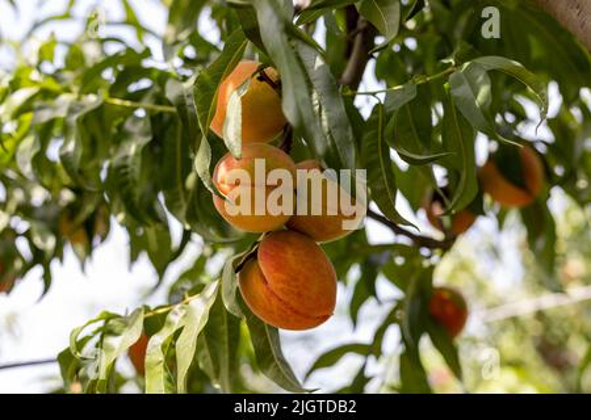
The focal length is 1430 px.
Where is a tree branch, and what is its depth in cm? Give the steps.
Position in the image: (410, 235)
Edge pixels: (368, 215), (448, 248)
Size in the image = √((448 − 368)² + (248 − 215)²) = 87 px
Actual size ≈ 8.1 cm
Depth = focal length × actual size ÷ size in the image = 1430 × 8.1 ÷ 87 = 133.1 cm
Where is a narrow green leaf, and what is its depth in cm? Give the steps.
Position in the image: (192, 332)
Edge pixels: (179, 391), (208, 285)
Size in the image = √((208 − 179)² + (391 − 285)²) = 110 px
Actual size ≈ 7.7 cm
Depth = focal length × actual size ÷ size in the image = 1430 × 7.7 ÷ 110 = 100.1 cm
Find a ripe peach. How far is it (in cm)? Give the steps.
Position in the image: (289, 282)
Edge pixels: (262, 240), (318, 324)
Size in the image = √((318 − 262)² + (324 − 240)²) = 101 px
Actual size ≈ 6.7 cm
Depth = focal length × actual size ÷ size in the image = 1430 × 6.7 ÷ 101 = 94.9 cm
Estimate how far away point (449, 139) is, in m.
1.023
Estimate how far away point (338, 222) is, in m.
0.962
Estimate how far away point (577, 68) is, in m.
1.285
